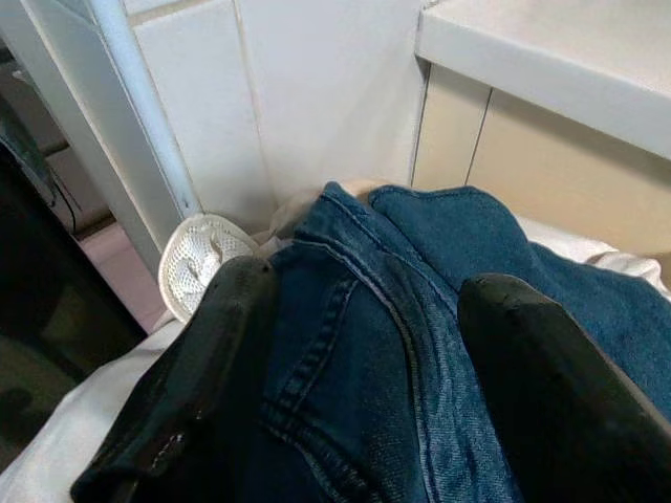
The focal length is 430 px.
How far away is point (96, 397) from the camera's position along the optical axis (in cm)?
19.9

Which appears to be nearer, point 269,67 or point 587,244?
point 269,67

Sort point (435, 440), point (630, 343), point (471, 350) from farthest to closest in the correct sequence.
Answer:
point (630, 343) → point (435, 440) → point (471, 350)

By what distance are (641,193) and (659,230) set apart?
0.097 feet

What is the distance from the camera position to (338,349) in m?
0.154

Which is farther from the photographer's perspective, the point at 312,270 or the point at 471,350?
the point at 312,270

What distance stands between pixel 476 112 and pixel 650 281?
0.177m

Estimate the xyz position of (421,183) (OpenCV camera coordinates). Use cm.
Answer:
(9.0, -6.6, 44.5)

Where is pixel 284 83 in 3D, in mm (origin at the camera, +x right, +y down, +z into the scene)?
(-30, -98, 253)

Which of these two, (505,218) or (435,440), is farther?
(505,218)

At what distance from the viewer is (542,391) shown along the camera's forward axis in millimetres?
67

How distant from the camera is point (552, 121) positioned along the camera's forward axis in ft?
0.991

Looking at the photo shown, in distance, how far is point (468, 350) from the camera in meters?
0.098

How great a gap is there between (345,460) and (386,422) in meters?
0.017

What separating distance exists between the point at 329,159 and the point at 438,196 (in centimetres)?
11.1

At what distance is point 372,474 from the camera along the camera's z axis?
0.124 metres

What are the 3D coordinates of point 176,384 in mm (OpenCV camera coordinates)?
(-23, 19, 60)

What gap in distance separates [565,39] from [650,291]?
0.586 feet

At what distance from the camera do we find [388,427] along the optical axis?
133mm

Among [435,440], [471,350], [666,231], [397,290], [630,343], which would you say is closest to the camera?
[471,350]

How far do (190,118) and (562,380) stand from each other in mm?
214

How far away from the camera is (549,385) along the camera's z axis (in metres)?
0.065

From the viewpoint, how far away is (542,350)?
0.068 meters
